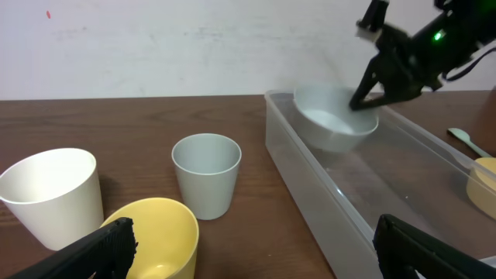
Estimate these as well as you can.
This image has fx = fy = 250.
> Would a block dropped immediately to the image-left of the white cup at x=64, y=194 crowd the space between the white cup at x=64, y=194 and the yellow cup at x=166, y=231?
No
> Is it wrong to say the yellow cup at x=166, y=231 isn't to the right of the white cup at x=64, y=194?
Yes
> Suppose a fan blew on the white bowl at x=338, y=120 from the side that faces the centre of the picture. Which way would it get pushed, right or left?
Right
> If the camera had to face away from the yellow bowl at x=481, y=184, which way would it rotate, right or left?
Left
